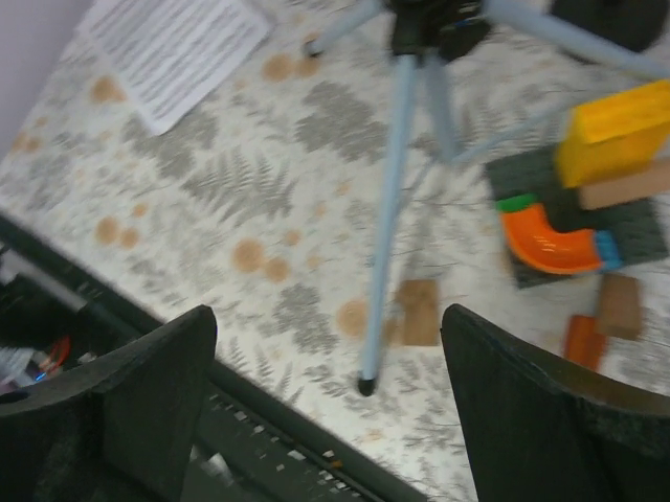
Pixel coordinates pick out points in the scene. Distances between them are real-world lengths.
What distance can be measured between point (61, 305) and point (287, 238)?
30.5 cm

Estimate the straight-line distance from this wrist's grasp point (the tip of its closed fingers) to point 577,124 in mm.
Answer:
287

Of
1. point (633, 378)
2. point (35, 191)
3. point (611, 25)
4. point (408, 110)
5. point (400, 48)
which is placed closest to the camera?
point (400, 48)

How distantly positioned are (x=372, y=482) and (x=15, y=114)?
0.766m

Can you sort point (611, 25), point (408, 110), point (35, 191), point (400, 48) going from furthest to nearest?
point (35, 191), point (611, 25), point (408, 110), point (400, 48)

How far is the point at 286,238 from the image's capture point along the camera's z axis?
0.503 meters

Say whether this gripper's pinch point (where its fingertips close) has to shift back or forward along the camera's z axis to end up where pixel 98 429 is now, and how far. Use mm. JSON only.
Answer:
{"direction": "back", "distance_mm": 75}

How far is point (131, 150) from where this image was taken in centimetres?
60.7

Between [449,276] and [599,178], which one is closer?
[599,178]

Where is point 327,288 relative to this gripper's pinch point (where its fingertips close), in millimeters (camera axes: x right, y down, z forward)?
(-6, 19, 326)

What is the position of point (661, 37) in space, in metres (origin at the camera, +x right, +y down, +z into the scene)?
(0.307, -0.201, 0.426)

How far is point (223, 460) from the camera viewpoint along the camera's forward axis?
0.464 meters

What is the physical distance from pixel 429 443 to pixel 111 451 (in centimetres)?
38.2

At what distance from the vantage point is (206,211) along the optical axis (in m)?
0.544

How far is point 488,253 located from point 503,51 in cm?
21.7

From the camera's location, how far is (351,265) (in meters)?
0.473

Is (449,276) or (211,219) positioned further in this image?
(211,219)

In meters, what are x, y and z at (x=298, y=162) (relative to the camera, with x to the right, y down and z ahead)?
(-0.042, -0.101, 0.520)

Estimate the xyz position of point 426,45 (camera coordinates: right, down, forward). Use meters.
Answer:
(0.048, -0.109, 0.240)

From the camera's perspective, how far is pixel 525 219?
39.2 cm

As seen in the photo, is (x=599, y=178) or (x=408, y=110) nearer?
(x=408, y=110)

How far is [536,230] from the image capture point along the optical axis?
0.385 metres

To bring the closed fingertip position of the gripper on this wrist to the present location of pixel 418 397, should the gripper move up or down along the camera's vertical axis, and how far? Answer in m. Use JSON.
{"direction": "down", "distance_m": 0.118}

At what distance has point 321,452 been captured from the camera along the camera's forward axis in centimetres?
43.8

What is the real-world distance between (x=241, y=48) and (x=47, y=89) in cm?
33.9

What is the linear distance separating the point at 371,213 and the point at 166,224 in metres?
0.259

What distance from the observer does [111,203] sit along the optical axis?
59.5cm
